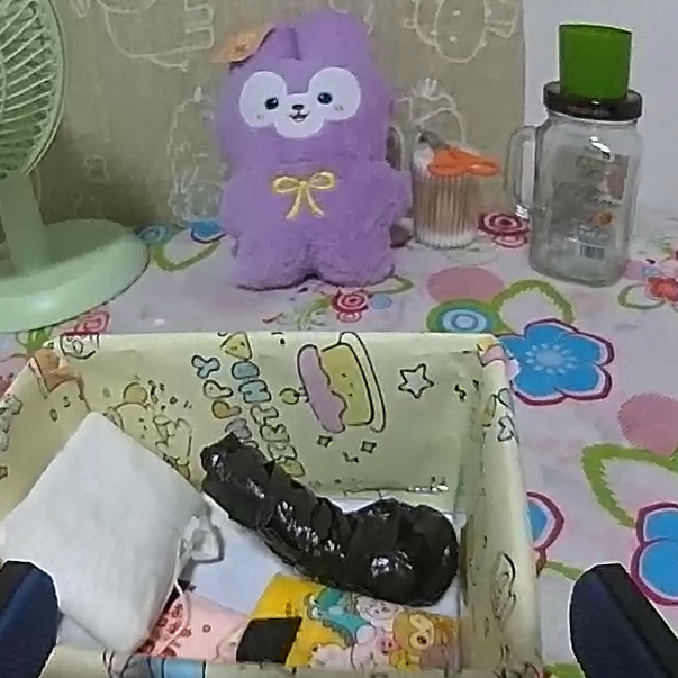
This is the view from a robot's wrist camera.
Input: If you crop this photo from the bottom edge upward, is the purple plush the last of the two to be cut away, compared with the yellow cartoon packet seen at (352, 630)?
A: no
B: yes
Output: B
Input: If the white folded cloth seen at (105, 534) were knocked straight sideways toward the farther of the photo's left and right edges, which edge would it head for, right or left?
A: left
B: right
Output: B
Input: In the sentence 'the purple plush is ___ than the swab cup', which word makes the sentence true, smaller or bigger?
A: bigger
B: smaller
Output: A
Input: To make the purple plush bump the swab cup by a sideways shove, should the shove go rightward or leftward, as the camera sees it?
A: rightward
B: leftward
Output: A
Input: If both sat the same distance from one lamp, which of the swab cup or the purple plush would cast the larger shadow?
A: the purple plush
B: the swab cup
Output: A
